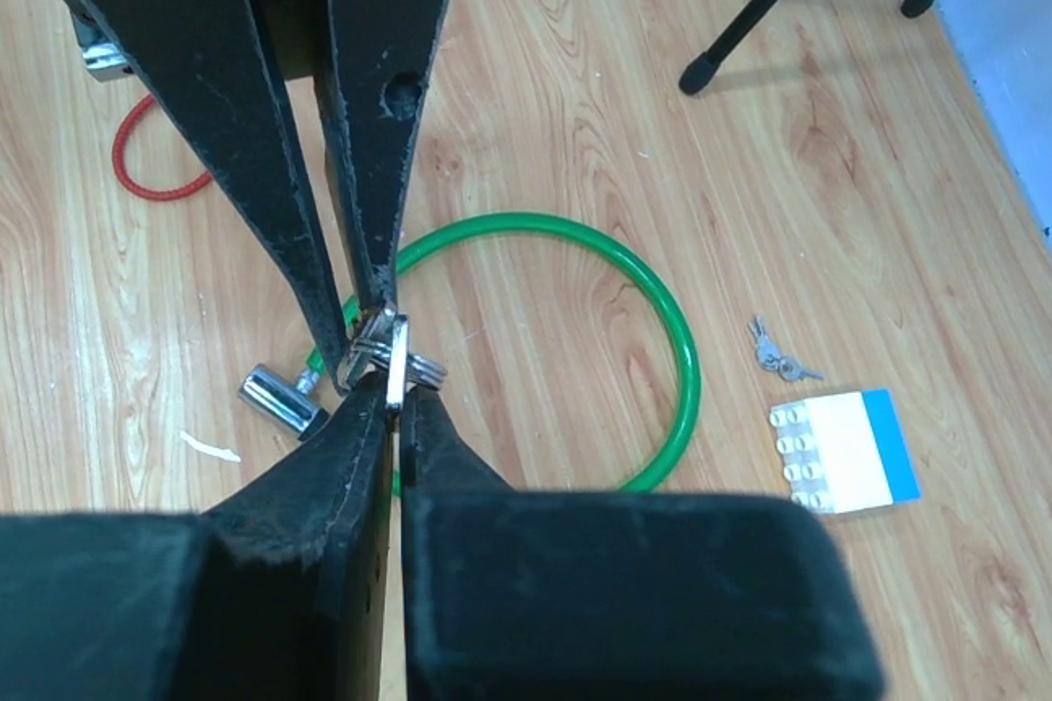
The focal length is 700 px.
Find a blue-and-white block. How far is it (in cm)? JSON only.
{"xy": [841, 445], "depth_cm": 39.2}
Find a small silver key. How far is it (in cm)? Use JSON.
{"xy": [794, 372], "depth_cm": 43.2}
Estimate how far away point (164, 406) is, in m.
0.363
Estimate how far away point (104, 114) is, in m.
0.402
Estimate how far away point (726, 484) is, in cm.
40.6
